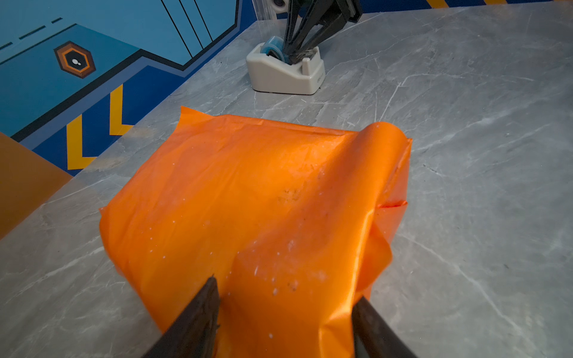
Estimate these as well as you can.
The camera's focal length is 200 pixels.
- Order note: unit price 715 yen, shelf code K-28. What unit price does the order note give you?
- 715 yen
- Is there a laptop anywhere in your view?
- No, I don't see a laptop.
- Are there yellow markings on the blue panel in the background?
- Yes, there are yellow markings on it.
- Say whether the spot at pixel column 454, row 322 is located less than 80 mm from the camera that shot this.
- no
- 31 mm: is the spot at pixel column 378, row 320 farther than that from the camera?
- yes
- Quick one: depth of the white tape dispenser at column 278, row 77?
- 302 mm
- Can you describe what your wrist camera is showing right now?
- A shiny, crinkled sheet-like item fills the middle of my view, with my dark gripper fingers at the bottom edge. It is above a grey, marble-like surface, and farther back a black mechanical claw is at a small pale object. A decorated panel with geometric patterns runs along the back.
